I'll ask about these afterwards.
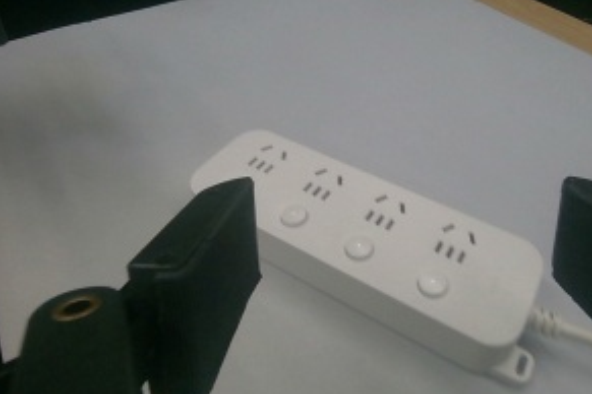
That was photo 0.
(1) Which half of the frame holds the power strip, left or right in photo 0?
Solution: Right
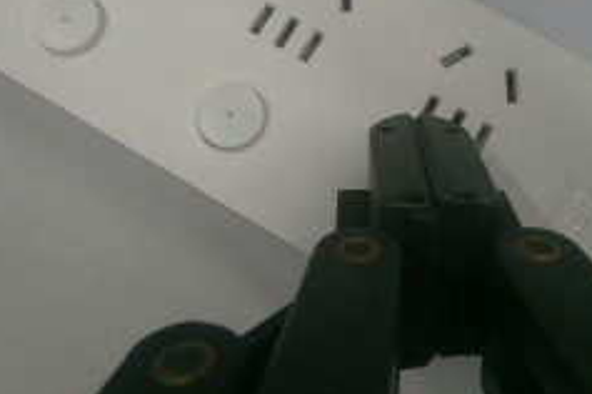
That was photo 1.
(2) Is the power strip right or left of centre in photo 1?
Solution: Left
